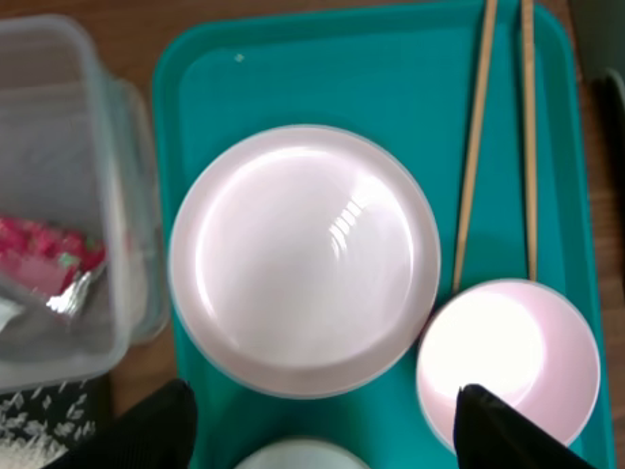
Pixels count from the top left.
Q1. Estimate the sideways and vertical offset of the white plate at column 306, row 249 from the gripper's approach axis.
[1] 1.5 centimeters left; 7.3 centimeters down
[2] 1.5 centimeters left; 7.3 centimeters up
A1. 1

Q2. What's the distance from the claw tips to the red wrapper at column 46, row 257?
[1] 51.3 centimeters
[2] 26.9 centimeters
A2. 2

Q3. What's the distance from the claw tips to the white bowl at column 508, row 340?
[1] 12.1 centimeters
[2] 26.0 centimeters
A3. 2

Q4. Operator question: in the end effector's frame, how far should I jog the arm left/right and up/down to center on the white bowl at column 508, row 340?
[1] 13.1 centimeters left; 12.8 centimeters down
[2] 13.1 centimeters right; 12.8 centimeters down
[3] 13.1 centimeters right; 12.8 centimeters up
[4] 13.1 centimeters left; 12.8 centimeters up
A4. 2

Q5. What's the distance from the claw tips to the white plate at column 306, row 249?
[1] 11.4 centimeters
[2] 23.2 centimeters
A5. 2

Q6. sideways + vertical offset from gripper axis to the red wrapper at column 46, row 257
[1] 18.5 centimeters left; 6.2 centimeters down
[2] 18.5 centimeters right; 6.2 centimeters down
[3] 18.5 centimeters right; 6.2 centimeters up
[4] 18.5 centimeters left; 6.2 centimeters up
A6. 1

